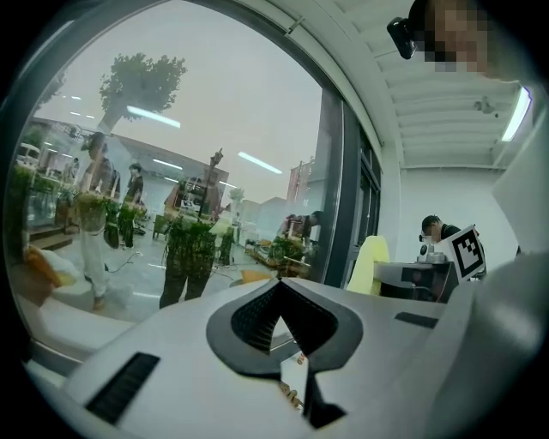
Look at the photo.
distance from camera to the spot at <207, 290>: 44 cm.
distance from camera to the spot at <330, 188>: 85 cm.
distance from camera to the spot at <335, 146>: 88 cm.
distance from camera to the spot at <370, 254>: 17 cm.
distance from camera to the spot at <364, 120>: 87 cm.
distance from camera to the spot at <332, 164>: 87 cm.
